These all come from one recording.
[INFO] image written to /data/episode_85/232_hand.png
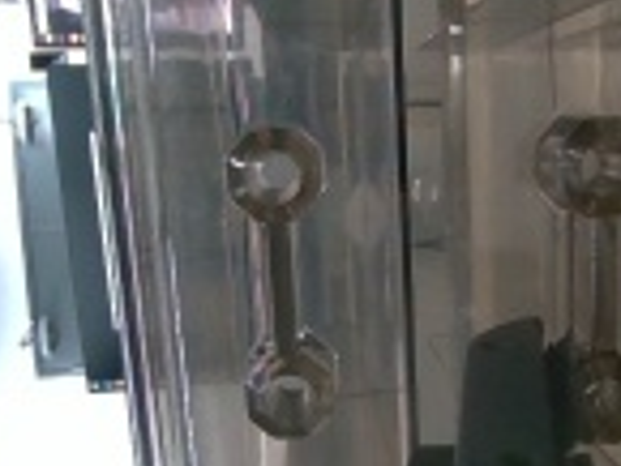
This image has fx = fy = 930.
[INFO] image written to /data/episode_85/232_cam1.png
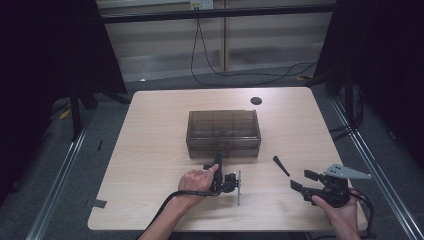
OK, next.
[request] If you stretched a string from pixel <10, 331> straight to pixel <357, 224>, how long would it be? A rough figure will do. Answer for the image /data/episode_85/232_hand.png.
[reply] 383 centimetres
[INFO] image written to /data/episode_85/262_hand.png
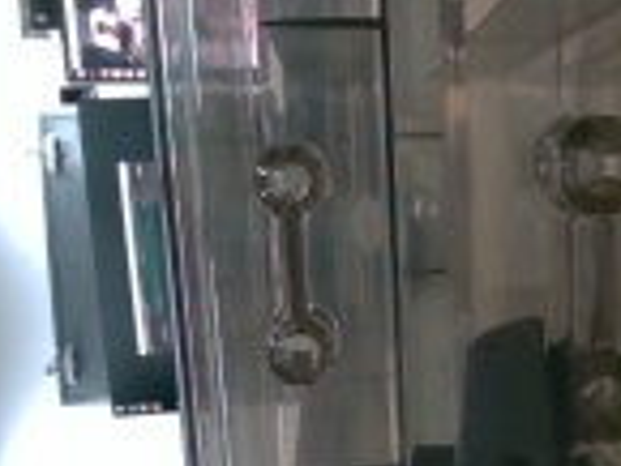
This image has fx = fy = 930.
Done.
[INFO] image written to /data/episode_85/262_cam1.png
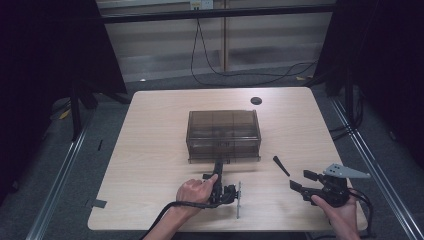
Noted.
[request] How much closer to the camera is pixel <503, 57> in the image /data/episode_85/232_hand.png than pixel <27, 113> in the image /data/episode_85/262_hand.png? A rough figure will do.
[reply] 370 centimetres
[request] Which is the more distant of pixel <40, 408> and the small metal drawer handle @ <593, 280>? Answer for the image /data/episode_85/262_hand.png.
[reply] pixel <40, 408>
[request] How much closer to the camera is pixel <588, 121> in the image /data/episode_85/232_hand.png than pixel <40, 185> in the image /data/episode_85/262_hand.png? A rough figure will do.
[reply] 370 centimetres
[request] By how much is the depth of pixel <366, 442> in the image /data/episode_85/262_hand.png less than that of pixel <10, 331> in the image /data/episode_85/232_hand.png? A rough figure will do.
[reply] 361 centimetres
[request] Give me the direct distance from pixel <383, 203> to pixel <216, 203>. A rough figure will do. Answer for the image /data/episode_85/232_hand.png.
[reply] 2 centimetres
